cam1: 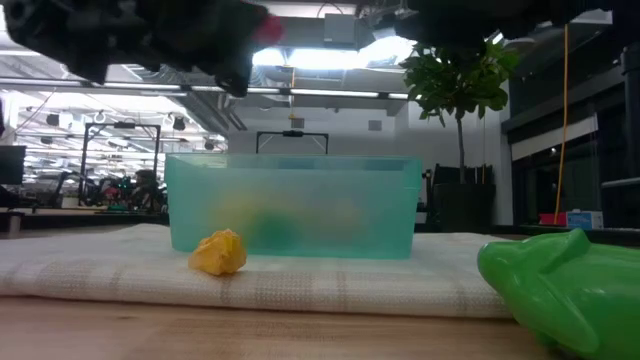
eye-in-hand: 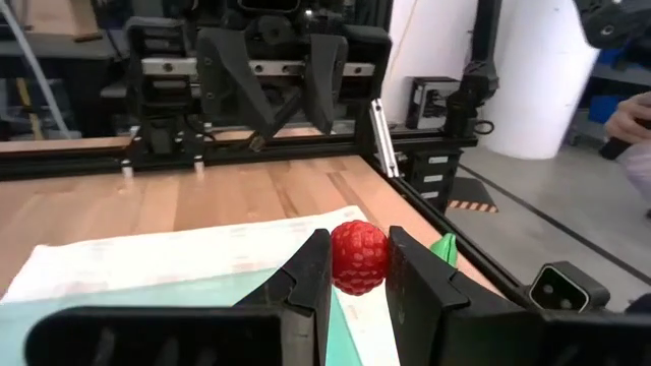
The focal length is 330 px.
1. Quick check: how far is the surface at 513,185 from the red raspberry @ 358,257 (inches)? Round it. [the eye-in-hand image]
116 inches.
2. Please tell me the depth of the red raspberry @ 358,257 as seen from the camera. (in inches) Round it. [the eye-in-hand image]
4 inches.
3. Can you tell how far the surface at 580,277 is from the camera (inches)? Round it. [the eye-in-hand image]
11 inches.
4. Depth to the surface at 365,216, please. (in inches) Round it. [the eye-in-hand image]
18 inches.
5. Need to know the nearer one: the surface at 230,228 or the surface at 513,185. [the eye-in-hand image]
The surface at 230,228.
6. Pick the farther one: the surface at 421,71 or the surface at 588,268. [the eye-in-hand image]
The surface at 421,71.
